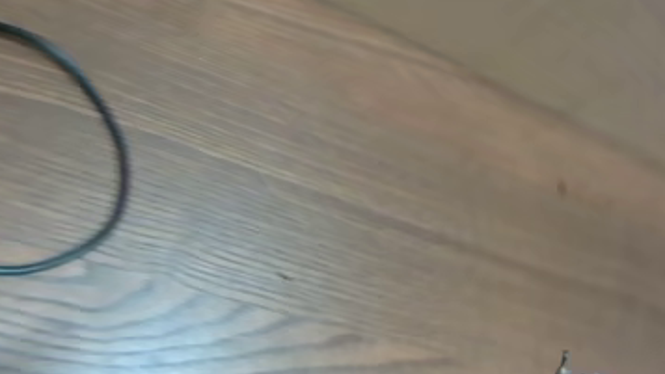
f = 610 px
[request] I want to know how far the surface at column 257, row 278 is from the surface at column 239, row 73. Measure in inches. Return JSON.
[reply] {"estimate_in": 5.7}
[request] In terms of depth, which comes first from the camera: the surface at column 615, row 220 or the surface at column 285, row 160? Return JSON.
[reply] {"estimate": "surface at column 285, row 160"}
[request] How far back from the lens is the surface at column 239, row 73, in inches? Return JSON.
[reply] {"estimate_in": 16.6}
